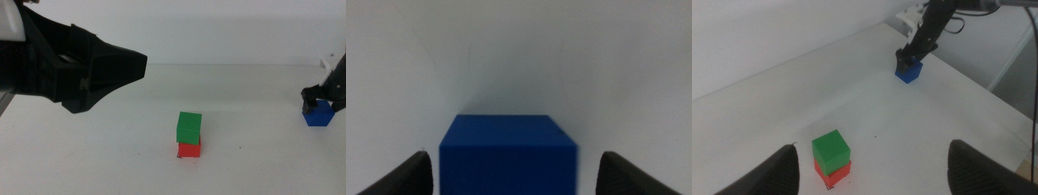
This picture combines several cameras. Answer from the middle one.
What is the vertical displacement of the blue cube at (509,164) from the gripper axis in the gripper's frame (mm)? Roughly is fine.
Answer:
17 millimeters up.
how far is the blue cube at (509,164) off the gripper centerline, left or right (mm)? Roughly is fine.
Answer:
3 millimeters left.
